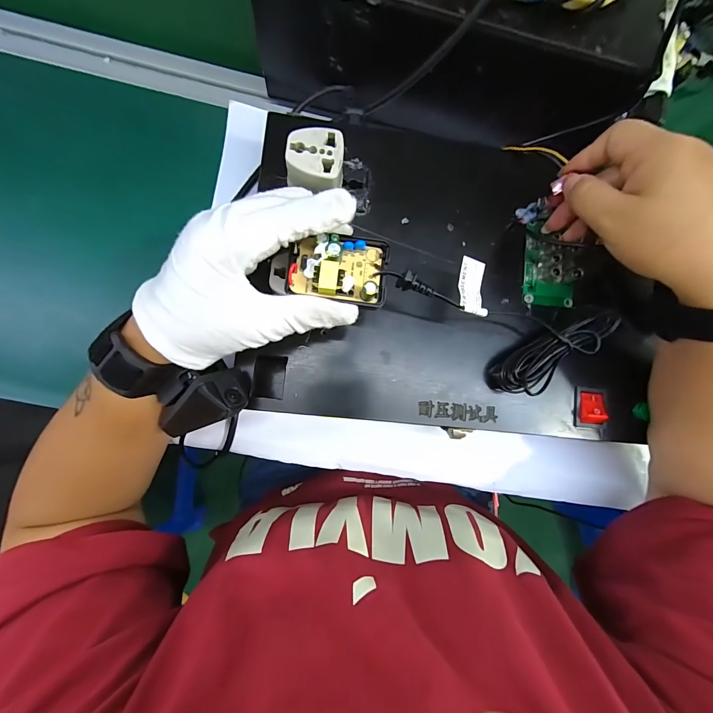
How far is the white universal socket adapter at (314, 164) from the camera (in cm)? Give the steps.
Edges: (315, 127), (315, 192)
Physical span: about 4.7 cm
Span in pixels = 192 - 127 = 65 px
Focal length: about 340 px
Distance from the camera = focal length * physical span / span in pixels = 340 * 4.7 / 65 = 24.6 cm
